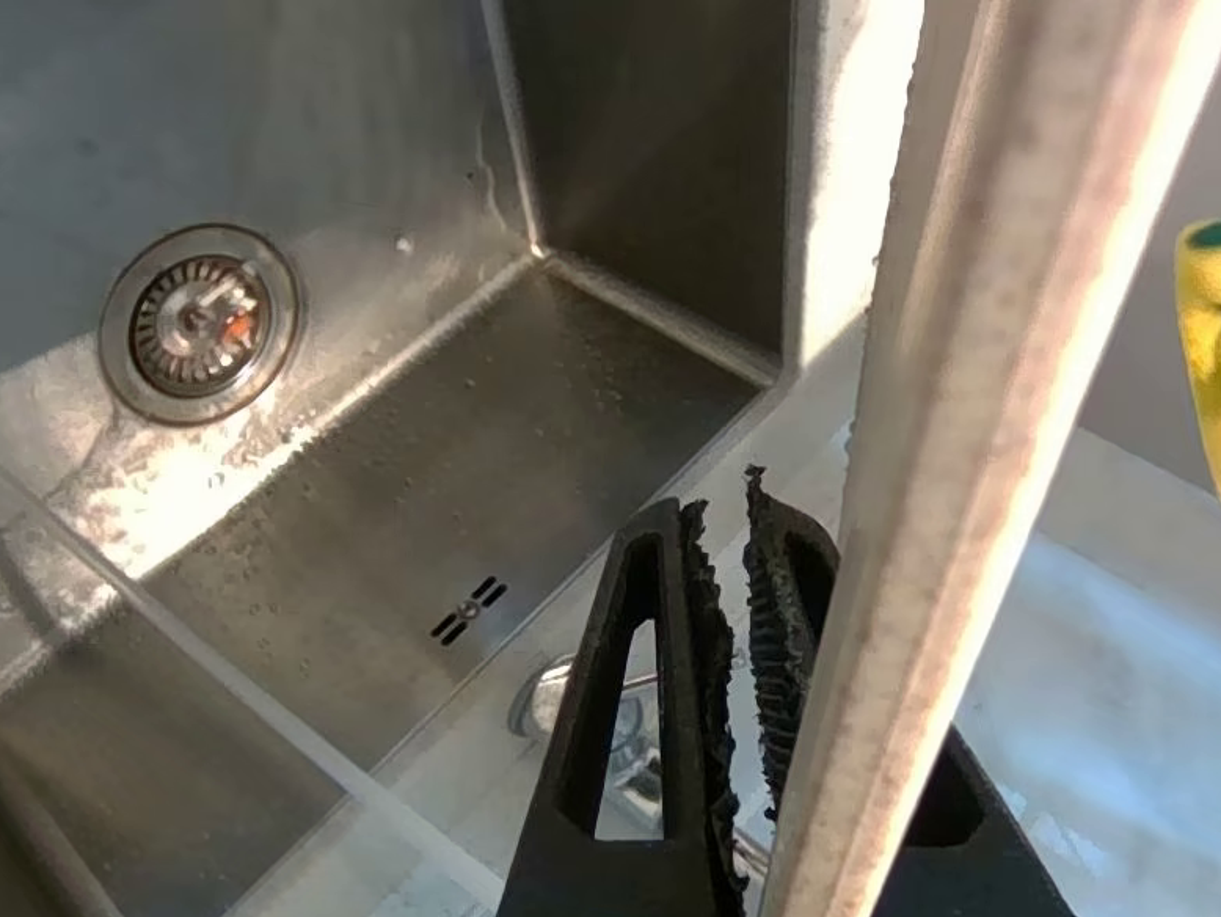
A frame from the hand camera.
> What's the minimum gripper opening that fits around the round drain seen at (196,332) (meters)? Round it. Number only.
0.11
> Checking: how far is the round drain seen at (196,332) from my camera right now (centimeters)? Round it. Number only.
55
